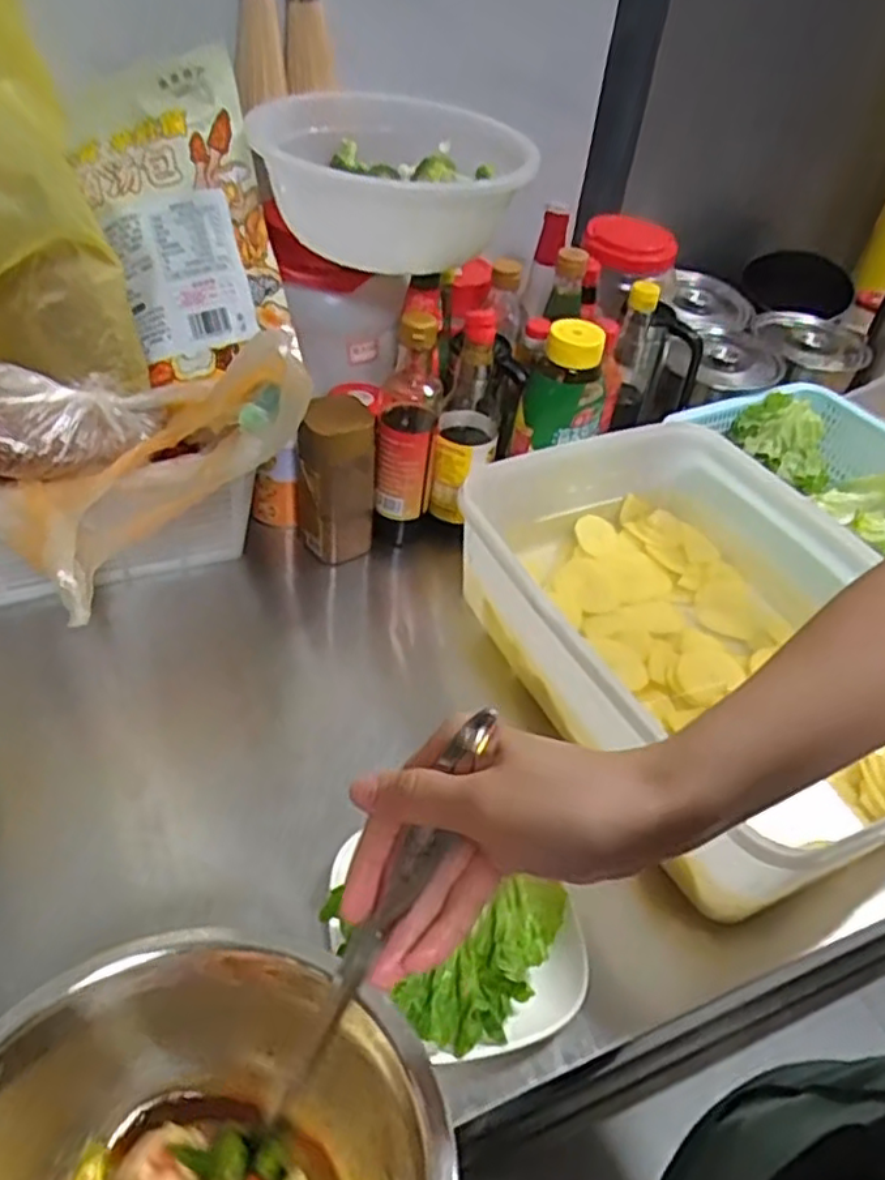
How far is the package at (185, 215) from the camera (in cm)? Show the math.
Edge pixels: (141, 67), (213, 374)
Physical size ≈ 29.9 cm
Apparent size = √((213 - 141)² + (374 - 67)²) = 315 px
Focal length ≈ 810 px
Depth = focal length · physical size / apparent size = 810 · 29.9 / 315 = 76.9 cm
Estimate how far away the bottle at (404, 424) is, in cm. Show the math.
Edge pixels: (430, 313), (399, 537)
Physical size ≈ 22.9 cm
Apparent size = √((430 - 399)² + (537 - 313)²) = 226 px
Depth = focal length · physical size / apparent size = 810 · 22.9 / 226 = 82.1 cm
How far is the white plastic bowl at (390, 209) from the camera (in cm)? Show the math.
Edge pixels: (245, 134), (538, 170)
Physical size ≈ 28.4 cm
Apparent size = √((538 - 245)² + (170 - 134)²) = 295 px
Depth = focal length · physical size / apparent size = 810 · 28.4 / 295 = 78.0 cm
